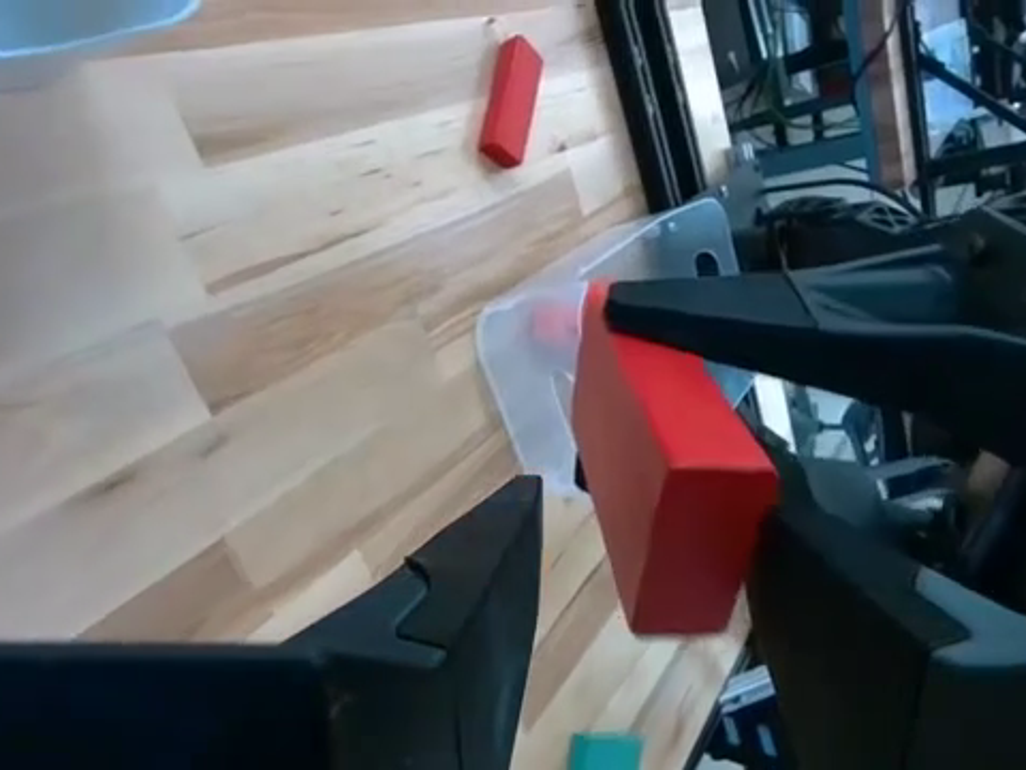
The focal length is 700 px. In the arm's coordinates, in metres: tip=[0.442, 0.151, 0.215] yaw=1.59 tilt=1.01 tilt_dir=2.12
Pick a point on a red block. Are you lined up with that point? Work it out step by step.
Red block: at (680, 473)
Spot straight below the gripper: (620, 511)
Offset right in the picture ≈ -0.016 m (measured in the arm's xy plane; from this camera angle, the point appears right of the landing spot)
Offset up in the picture ≈ 0.006 m
Picture right, in the arm's axes = (cos(yaw), sin(yaw)) = (cos(1.59), sin(1.59)) = (-0.019, 1.000)
Picture up, in the arm's axes = (-sin(yaw), cos(yaw)) = (-1.000, -0.019)
Move = offset right × picture right + offset up × picture up = -0.016 × (-0.019, 1.000) + 0.006 × (-1.000, -0.019) = (-0.006, -0.016) m
New position = tip + move = (0.442, 0.151) + (-0.006, -0.016) = (0.436, 0.135) m
Distance to move = √((-0.006)² + (-0.016)²) = 0.017 m
Lined up (within 0.02 m)? 0.017 < 0.02, so yes
